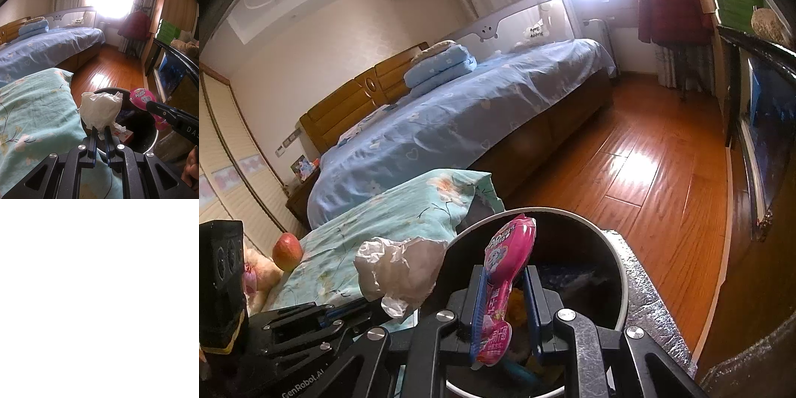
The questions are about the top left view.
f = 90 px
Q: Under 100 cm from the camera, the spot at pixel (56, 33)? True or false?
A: true
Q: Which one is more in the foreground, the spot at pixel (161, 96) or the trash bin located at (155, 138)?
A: trash bin located at (155, 138)
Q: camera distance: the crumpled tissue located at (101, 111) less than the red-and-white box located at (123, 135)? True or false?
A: true
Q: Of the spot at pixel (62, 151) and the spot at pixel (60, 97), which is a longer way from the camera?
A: spot at pixel (60, 97)
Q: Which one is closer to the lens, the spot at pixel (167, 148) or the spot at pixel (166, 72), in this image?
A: spot at pixel (167, 148)
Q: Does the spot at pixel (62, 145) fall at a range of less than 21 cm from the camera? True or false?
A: true
